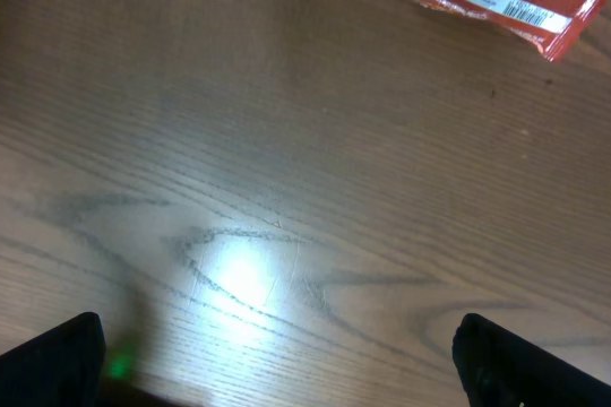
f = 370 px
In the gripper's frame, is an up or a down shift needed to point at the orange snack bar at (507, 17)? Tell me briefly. It's up.
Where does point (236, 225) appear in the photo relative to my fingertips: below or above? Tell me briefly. In the photo, point (236, 225) is above the fingertips.
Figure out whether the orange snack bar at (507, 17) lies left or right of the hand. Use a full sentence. For alignment with the orange snack bar at (507, 17), the direction of travel is right.
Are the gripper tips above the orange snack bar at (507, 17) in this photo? No.
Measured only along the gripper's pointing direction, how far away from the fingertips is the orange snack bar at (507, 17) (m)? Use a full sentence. Projected onto the approach axis, the distance from the fingertips to the orange snack bar at (507, 17) comes to 0.175 m.
